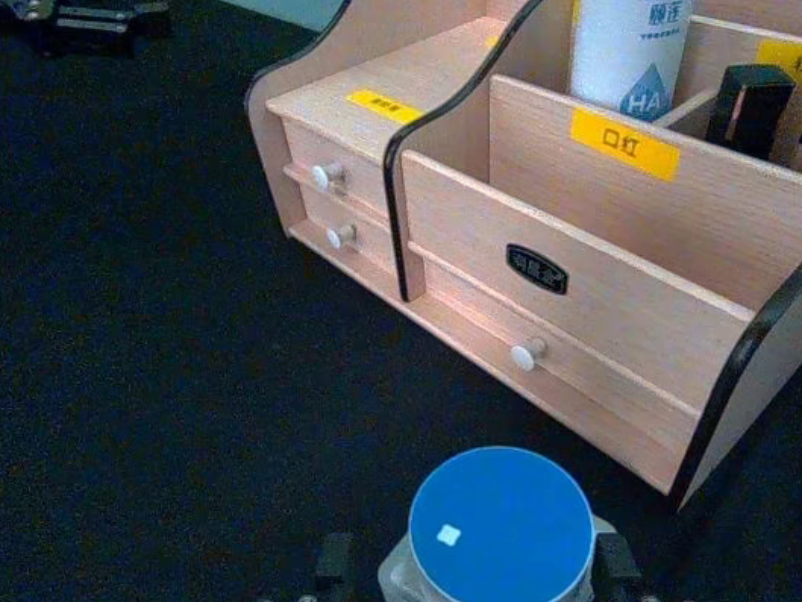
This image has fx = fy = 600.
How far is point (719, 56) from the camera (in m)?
0.25
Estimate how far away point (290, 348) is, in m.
0.31
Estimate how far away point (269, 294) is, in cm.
34.1
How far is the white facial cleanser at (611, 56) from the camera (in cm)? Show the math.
True span ≈ 4.4 cm
Endpoints: (572, 55), (681, 60)
Span in the image = √((681 - 572)² + (60 - 55)²) = 109 px
Depth = focal length × true span / span in the image = 600 × 4.4 / 109 = 24.2 cm
